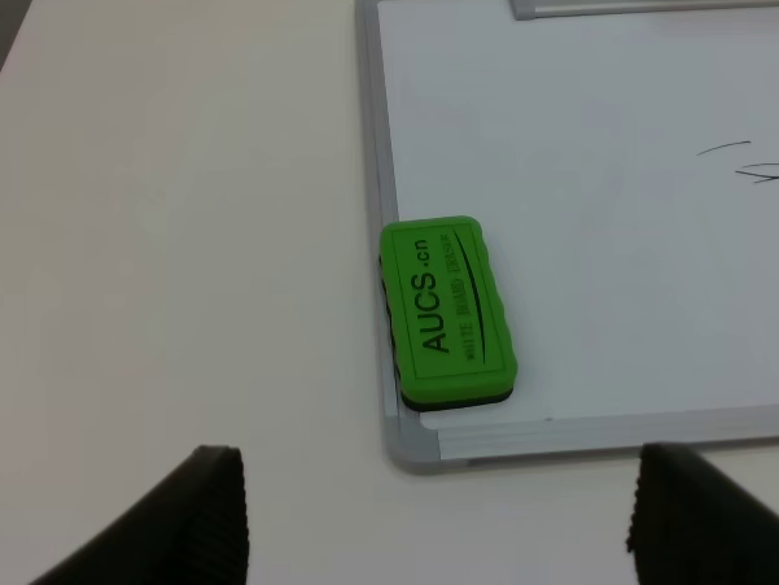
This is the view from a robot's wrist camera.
[request] The eraser located at column 446, row 309 — how far ahead of the fingertips along the approach axis?
[reply] 25.6 cm
[request] Does the eraser located at column 446, row 309 sit on the left-hand side of the gripper in this picture? Answer yes or no.
[reply] No
